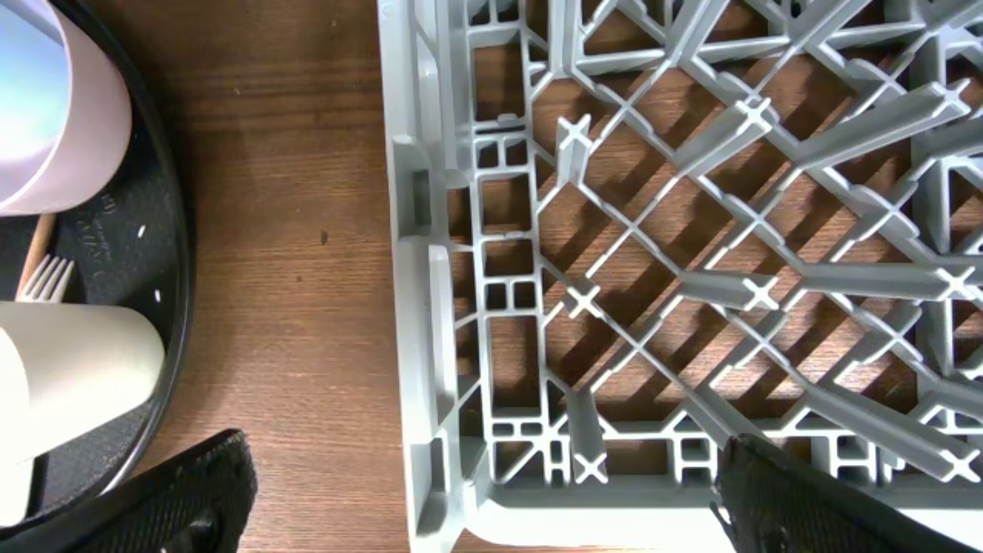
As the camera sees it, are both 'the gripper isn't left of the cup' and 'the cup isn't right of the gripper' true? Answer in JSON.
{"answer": "yes"}
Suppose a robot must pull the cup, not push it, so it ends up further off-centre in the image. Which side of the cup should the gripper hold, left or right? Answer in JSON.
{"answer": "left"}
